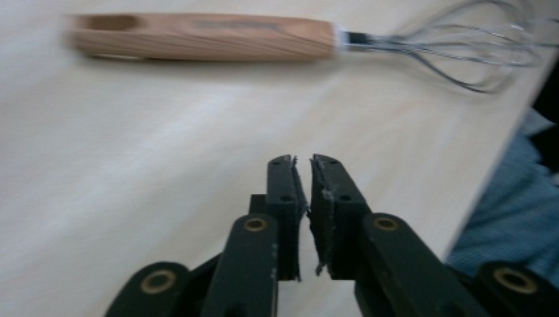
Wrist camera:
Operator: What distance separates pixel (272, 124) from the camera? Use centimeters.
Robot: 16.7
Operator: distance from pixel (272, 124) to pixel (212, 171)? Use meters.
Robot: 0.047
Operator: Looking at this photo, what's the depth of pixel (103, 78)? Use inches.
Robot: 5.4
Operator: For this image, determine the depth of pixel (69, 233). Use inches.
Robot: 4.3
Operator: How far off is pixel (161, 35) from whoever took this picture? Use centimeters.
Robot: 14.9
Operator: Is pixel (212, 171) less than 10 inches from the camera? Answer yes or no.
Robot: yes
